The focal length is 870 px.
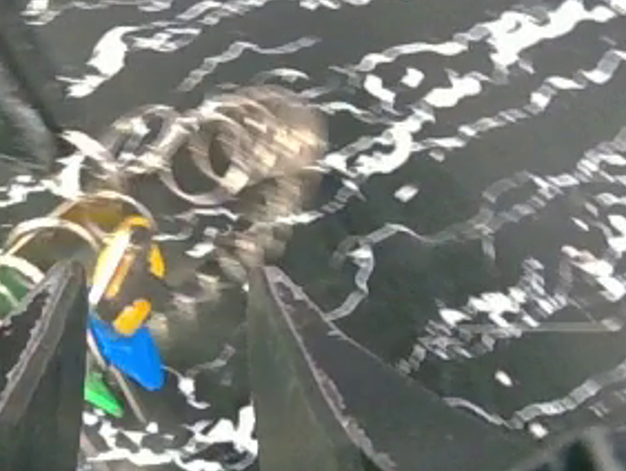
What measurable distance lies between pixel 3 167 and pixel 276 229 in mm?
150

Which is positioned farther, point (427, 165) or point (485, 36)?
point (485, 36)

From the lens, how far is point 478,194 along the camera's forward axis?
46.8cm

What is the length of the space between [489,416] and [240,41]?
23.6 cm

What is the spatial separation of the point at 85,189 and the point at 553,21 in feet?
0.917

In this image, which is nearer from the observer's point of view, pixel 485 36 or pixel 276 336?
pixel 276 336

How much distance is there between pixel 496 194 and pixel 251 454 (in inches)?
7.18

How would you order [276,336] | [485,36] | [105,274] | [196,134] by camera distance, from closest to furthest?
[276,336] < [105,274] < [196,134] < [485,36]

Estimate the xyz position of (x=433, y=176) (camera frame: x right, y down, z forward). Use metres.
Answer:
(0.062, -0.031, 0.469)

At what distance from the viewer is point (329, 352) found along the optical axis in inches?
4.09

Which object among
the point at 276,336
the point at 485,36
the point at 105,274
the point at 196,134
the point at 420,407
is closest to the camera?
the point at 420,407

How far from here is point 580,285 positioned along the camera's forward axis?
0.456 m

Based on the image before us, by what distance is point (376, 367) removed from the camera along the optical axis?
102 mm

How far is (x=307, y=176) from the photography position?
46.3 cm

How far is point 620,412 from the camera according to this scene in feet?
1.428

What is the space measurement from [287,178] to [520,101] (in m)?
0.135

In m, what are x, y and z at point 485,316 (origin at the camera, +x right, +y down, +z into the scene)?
(0.082, 0.039, 0.446)

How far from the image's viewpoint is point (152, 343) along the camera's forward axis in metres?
0.425

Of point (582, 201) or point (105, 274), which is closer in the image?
point (105, 274)

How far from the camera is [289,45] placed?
0.490 meters

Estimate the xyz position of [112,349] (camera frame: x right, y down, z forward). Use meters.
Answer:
(-0.098, 0.056, 0.418)

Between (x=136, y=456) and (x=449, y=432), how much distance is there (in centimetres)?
34.9

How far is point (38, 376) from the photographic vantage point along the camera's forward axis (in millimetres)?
94
